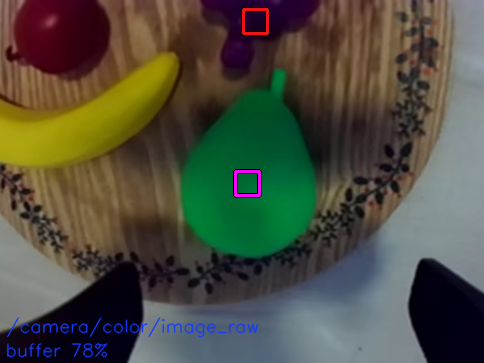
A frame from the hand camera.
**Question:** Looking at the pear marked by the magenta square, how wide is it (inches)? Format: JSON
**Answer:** {"estimate_in": 2.7}

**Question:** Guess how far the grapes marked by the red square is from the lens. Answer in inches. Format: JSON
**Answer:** {"estimate_in": 7.1}

